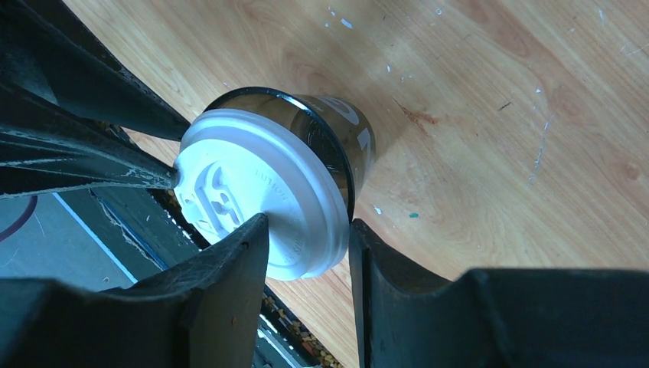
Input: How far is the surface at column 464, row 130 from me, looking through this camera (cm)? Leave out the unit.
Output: 19.7
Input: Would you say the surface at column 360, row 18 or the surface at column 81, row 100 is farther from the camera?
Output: surface at column 360, row 18
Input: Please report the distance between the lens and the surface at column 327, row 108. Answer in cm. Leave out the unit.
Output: 16.7
